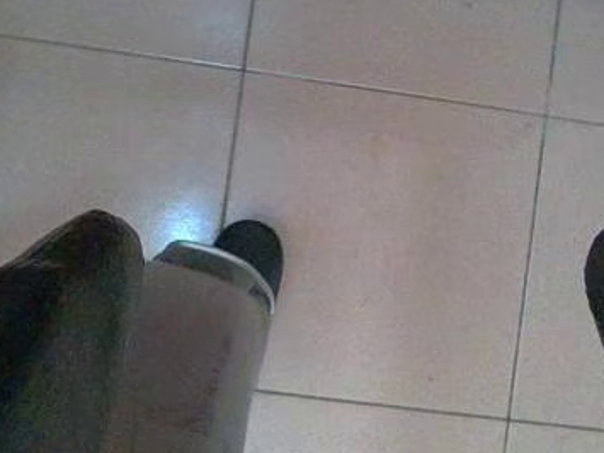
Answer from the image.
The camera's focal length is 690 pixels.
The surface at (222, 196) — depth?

64.4 centimeters or so.

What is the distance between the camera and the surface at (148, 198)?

Roughly 63.6 centimeters from the viewpoint.

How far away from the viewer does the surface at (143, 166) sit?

The depth is 63.4 centimeters.

